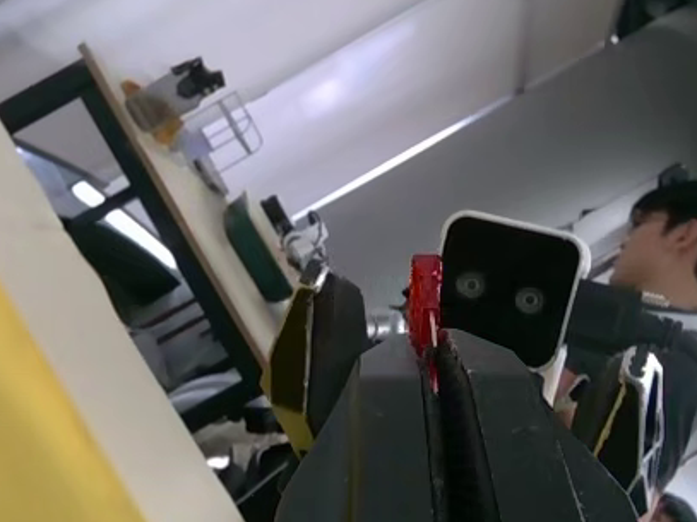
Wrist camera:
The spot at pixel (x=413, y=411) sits 7.1 centimeters from the camera.
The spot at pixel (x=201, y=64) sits 120.8 centimeters from the camera.
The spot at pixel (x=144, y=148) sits 118.2 centimeters from the camera.
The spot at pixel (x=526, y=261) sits 19.8 centimeters from the camera.
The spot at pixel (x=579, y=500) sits 6.3 centimeters from the camera.
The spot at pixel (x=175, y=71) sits 121.4 centimeters from the camera.
